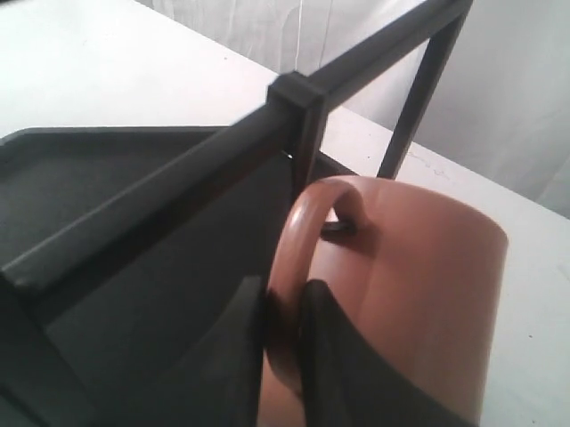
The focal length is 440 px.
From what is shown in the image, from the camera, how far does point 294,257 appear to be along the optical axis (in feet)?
0.359

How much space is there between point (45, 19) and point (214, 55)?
0.325 m

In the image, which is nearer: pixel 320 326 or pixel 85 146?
pixel 320 326

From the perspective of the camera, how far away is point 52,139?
12.31 inches

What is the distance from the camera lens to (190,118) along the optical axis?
626 mm

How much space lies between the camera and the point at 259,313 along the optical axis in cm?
9.6

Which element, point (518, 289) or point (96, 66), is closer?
point (518, 289)

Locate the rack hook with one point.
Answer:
(337,228)

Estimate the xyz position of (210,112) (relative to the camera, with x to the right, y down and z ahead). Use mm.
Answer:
(-107, -119, 640)

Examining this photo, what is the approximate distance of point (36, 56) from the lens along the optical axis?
0.713 metres

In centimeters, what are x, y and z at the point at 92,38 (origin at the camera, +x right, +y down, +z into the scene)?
(-32.9, -26.7, 76.0)

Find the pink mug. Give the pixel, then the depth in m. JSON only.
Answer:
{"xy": [427, 285], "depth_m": 0.126}

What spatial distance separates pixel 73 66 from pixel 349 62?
0.688m

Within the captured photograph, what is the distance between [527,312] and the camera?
44.6 cm

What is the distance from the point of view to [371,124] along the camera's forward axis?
648 mm

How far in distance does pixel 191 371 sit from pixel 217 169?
0.045 meters

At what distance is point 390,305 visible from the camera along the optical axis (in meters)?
0.125

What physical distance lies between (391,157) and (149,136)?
0.175 meters
